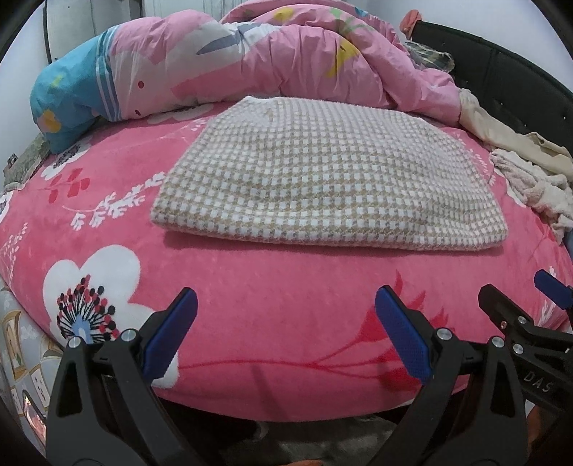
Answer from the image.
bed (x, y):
(249, 305)
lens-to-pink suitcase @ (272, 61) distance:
Not visible.
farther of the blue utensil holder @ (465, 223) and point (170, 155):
No blue utensil holder visible.
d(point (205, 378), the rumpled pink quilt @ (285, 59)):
55.4 cm.
